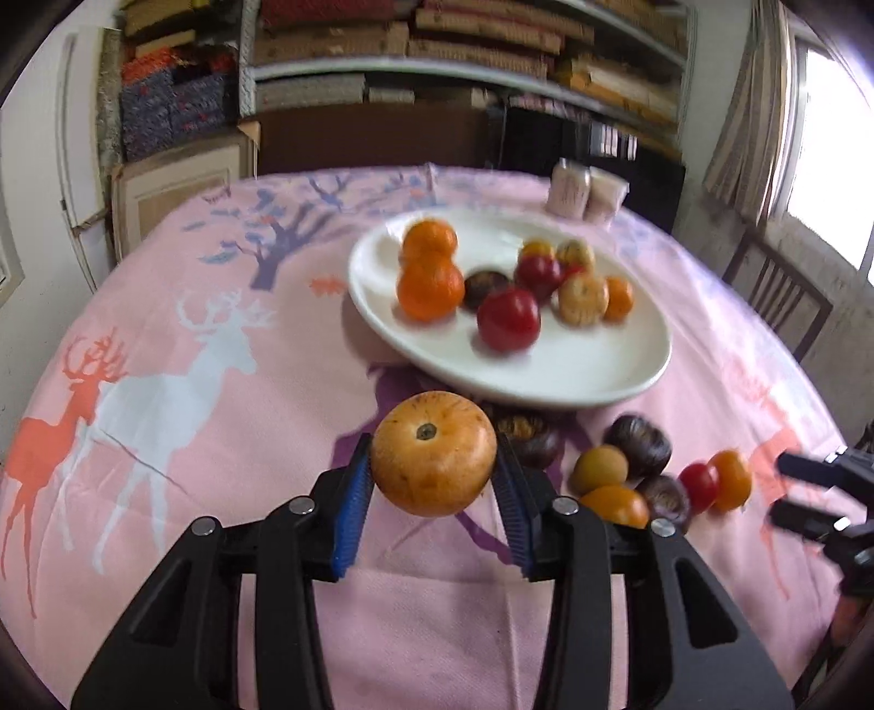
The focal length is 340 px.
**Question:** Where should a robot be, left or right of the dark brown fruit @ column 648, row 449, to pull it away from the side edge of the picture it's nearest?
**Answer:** left

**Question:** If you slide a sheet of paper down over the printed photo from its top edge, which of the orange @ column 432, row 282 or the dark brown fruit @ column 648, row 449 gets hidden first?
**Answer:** the orange

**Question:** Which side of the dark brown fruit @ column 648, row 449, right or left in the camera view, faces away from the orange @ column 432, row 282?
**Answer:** right

